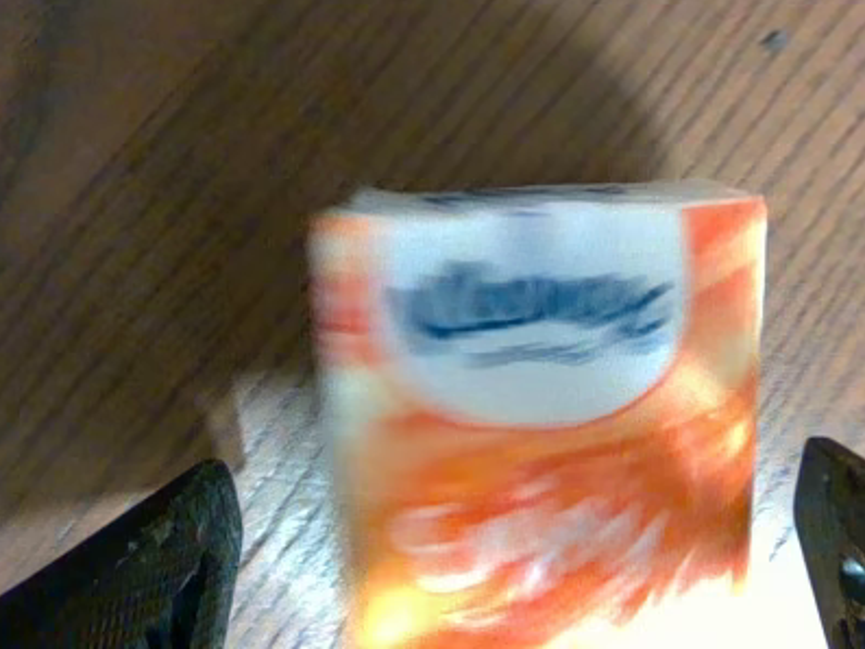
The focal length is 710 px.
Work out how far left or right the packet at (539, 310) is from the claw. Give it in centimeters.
Right: 0.4 cm
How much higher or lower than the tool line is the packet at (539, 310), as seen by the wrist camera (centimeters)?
Up: 3.2 cm
